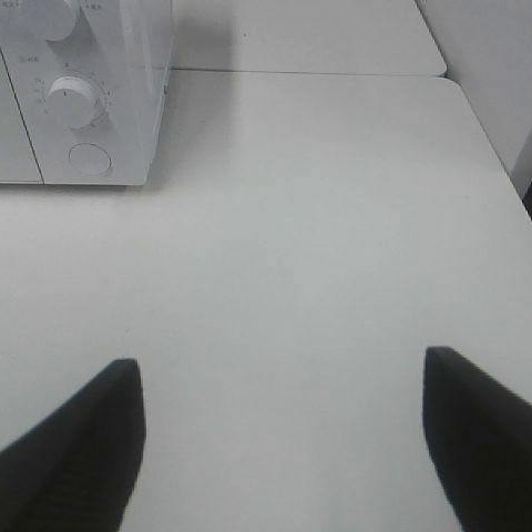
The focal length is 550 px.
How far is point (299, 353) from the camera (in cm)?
41.4
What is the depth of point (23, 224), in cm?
49.2
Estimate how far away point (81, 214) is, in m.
0.51
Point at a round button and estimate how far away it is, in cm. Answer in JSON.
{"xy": [90, 160], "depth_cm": 48.9}
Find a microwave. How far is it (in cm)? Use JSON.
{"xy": [43, 91], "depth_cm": 43.7}
